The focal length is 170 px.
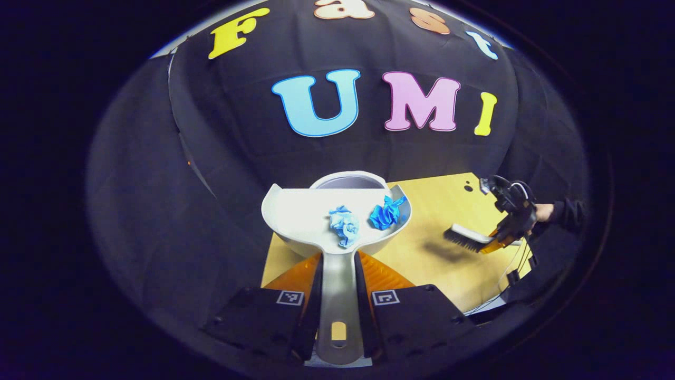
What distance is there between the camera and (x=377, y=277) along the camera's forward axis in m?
0.097

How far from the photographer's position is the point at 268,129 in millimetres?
608

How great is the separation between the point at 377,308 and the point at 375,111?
28.10 inches

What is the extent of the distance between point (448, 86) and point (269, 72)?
738 mm

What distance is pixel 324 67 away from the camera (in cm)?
45.1

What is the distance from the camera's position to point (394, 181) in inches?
35.24

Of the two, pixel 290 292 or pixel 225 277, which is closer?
pixel 290 292

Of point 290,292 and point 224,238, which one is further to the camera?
point 224,238

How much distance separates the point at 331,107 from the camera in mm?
578

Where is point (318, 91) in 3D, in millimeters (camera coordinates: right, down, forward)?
(-71, -437, 525)

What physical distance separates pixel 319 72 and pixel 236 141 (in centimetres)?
47.4

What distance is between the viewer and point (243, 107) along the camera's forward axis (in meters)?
0.518

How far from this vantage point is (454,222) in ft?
1.849

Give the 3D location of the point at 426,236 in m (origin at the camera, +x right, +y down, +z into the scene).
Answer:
(0.332, 0.181, 0.548)

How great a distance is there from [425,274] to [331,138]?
68.6cm

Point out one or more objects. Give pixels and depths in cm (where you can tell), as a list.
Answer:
- bin (348,181): 52.7 cm
- dustpan (303,218)

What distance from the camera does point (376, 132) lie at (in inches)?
26.52

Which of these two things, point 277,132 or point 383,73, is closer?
point 383,73
